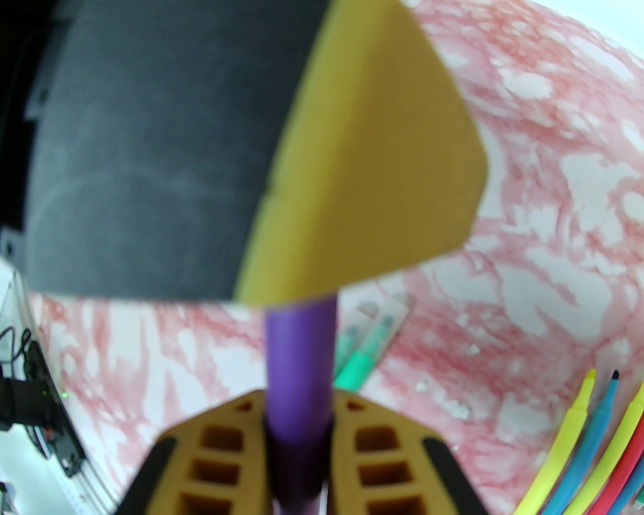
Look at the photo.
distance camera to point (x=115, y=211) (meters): 0.03
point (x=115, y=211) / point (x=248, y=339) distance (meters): 0.21
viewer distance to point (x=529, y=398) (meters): 0.14
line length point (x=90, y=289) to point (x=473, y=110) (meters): 0.26
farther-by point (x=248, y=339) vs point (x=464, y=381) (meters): 0.06
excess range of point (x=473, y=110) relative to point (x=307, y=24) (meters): 0.19
